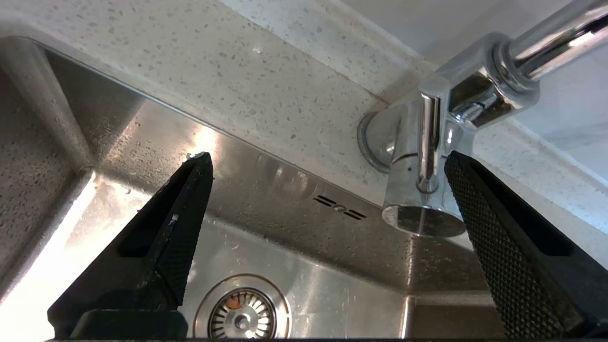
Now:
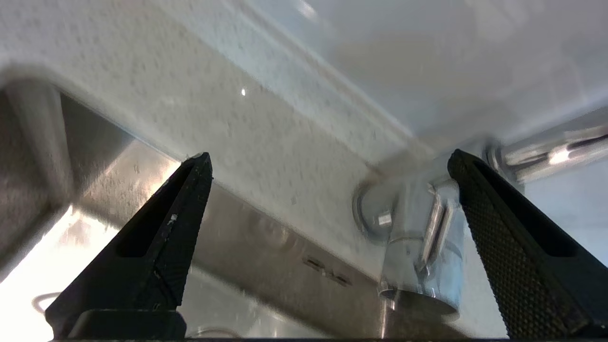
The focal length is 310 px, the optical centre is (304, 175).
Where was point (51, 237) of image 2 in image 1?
[81, 202]
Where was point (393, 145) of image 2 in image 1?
[396, 68]
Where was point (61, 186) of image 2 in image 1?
[78, 152]
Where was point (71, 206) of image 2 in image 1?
[94, 171]
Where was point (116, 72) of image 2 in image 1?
[96, 23]
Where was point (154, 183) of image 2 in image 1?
[157, 136]
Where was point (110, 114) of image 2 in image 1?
[97, 67]
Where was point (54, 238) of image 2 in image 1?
[84, 202]
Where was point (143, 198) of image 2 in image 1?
[153, 154]
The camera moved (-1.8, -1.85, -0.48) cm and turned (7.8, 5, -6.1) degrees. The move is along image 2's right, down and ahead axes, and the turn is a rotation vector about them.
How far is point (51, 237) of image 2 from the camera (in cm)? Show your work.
In image 1: (81, 202)
Lens distortion: small
Corrected for the turn = (81, 202) rotated by (-7.8, -5, 6.1) degrees = (29, 221)
Parallax in x = 29 - 51 = -22 px
Pixels from centre = 29 - 304 = -275 px
Depth = (focal length · move right - pixels from centre · move ahead) / parallax = (310 · (-1.8) - (-275) · (-0.48)) / (-22) = (-558 - 132) / (-22) = -690 / (-22) = 31.4 cm
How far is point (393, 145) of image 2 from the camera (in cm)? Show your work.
In image 1: (396, 68)
Lens distortion: small
Corrected for the turn = (396, 68) rotated by (-7.8, -5, 6.1) degrees = (373, 123)
Parallax in y = 123 - 145 = -22 px
Pixels from centre = 123 - 175 = -52 px
Depth = (focal length · move down - pixels from centre · move ahead) / parallax = (310 · (-1.85) - (-52) · (-0.48)) / (-22) = (-573.5 - 24.96) / (-22) = -598.46 / (-22) = 27.2 cm
